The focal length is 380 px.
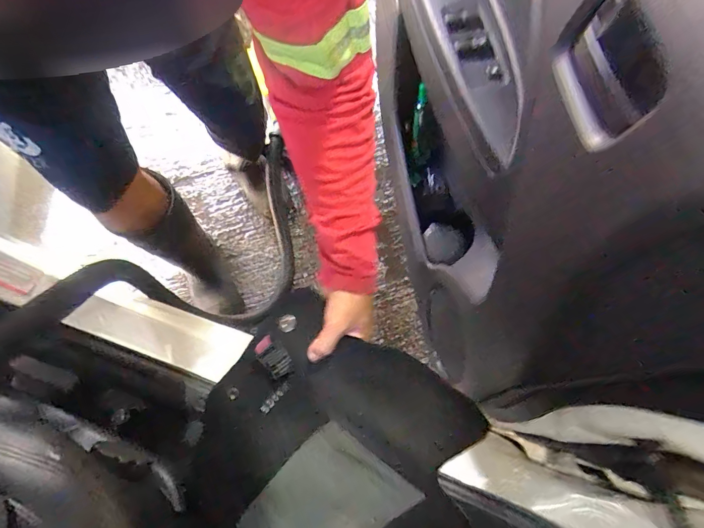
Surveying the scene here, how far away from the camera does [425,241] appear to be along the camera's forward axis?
604 millimetres

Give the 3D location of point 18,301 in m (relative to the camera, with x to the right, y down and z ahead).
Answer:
(-0.515, 0.057, 0.590)

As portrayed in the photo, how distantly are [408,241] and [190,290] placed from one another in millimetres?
657

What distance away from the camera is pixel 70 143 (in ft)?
1.757

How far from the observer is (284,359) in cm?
54.6

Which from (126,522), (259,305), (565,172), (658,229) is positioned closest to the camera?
(658,229)

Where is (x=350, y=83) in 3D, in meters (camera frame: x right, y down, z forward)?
(-0.002, -0.183, 0.388)

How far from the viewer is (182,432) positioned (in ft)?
2.090

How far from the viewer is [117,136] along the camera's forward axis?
596mm

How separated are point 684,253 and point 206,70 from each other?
61.8 centimetres

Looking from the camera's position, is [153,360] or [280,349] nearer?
[280,349]

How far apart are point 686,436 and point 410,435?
0.317 m

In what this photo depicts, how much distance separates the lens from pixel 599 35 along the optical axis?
0.283 m

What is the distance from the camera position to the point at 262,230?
108.3 cm

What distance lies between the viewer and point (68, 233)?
39.16 inches

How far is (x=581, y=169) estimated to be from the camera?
1.018ft

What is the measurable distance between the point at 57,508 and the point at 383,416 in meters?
0.375

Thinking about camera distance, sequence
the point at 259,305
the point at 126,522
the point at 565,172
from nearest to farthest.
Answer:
1. the point at 565,172
2. the point at 126,522
3. the point at 259,305

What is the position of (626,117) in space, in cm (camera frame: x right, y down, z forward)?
(18.6, -10.0, 26.0)

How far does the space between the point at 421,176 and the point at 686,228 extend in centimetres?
43.5

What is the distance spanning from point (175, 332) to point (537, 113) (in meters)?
0.678

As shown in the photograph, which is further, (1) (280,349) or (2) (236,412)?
(2) (236,412)

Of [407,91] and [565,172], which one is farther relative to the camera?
[407,91]
